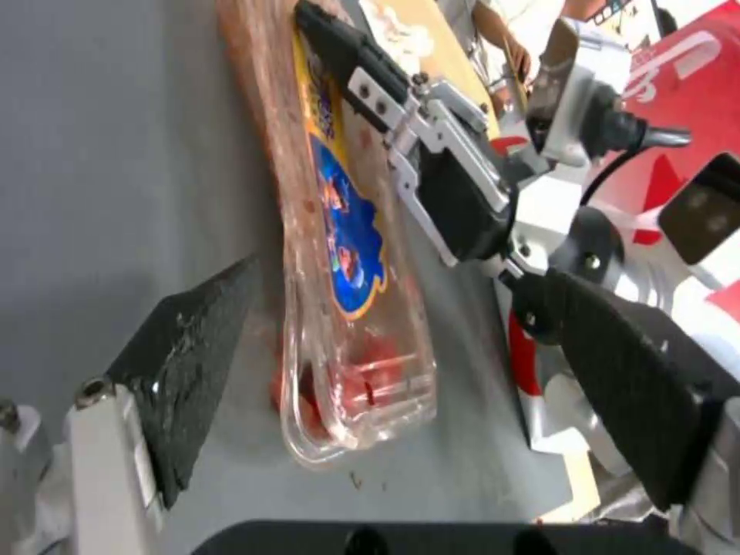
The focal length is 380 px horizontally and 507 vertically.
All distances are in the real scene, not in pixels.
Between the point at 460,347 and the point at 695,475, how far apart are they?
243mm

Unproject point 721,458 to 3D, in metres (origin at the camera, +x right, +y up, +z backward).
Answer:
(0.063, -0.024, -0.067)

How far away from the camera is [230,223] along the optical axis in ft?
0.54

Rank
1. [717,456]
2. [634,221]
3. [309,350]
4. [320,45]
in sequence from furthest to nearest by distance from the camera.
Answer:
1. [634,221]
2. [320,45]
3. [309,350]
4. [717,456]

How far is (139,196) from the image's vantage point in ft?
0.45

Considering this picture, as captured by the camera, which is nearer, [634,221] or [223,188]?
[223,188]

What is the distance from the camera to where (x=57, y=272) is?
0.11 metres

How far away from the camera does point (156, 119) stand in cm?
14.9

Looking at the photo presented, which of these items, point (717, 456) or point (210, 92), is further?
point (210, 92)

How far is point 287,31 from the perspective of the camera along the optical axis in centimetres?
16.8

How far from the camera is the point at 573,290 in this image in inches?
4.20

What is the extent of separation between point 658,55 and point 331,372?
0.37m

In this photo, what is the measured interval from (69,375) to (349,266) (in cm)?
10.2

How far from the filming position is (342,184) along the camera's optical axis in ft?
0.59

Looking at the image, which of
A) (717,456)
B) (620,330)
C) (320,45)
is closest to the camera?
(717,456)

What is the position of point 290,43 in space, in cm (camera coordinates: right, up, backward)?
(-3.5, 7.9, -16.8)

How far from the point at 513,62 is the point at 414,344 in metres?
1.81

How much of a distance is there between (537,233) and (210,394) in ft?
0.50

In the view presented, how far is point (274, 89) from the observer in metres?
0.15

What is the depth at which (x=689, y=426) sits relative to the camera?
0.07m

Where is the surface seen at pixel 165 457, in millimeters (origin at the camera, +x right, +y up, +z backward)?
(-43, -28, -79)

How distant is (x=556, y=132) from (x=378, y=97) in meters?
0.08
